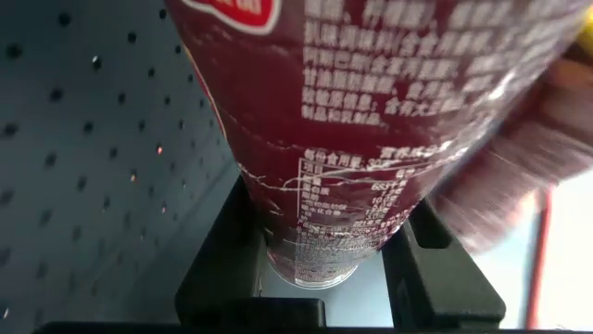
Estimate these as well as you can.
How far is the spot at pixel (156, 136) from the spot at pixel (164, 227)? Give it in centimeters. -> 9.2 centimetres
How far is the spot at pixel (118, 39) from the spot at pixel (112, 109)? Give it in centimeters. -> 3.9 centimetres
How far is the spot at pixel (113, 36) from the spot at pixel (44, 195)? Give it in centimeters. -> 9.2 centimetres
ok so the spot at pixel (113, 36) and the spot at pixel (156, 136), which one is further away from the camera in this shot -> the spot at pixel (156, 136)
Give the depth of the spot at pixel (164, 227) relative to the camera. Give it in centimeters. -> 26.6 centimetres
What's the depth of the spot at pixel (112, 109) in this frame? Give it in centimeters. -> 17.6 centimetres
